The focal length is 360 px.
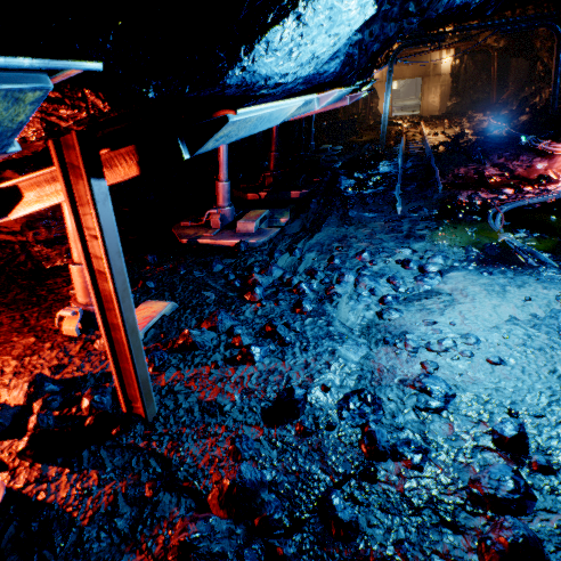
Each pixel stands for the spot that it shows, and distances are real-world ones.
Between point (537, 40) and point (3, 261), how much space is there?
63.7 feet

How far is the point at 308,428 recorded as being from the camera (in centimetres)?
260

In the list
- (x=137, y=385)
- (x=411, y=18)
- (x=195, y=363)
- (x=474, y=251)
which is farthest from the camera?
(x=411, y=18)

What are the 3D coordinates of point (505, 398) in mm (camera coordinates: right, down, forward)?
(1652, 861, 2792)

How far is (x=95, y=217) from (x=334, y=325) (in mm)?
2572

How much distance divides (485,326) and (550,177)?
571 cm

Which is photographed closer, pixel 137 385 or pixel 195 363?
pixel 137 385

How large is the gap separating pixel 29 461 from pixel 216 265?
3216mm

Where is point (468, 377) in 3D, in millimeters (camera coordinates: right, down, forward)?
(1487, 768, 3001)

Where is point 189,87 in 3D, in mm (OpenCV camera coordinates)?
(-429, -913, 1659)

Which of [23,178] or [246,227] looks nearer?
[23,178]

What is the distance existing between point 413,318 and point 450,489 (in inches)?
72.4

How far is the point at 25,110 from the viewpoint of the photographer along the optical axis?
38.0 inches

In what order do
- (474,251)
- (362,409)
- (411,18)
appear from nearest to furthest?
(362,409)
(474,251)
(411,18)

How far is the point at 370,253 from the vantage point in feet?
17.3

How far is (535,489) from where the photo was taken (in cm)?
221

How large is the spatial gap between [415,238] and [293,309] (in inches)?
110

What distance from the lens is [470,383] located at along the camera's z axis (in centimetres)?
295

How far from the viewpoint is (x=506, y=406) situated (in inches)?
107

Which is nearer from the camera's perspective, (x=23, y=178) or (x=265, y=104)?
(x=265, y=104)

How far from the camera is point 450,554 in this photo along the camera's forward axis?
197 centimetres

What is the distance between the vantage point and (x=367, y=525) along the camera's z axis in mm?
2122

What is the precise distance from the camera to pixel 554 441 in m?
2.46
